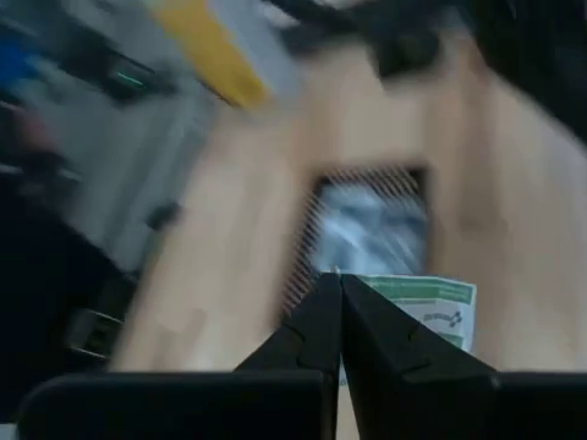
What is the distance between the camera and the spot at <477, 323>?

About 29.1 centimetres

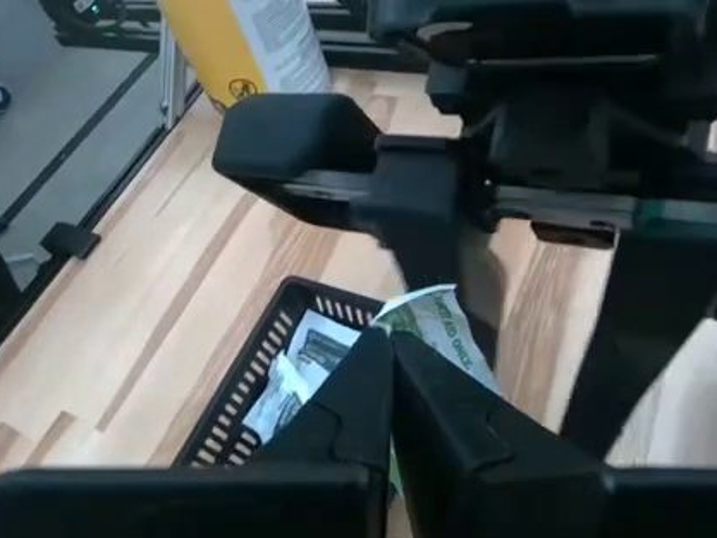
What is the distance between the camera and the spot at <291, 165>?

About 15.7 centimetres

